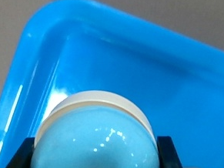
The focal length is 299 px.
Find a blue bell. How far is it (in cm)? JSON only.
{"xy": [94, 166], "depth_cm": 11.2}
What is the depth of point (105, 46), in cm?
21.4
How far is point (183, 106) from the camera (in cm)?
22.0
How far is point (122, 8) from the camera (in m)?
0.21
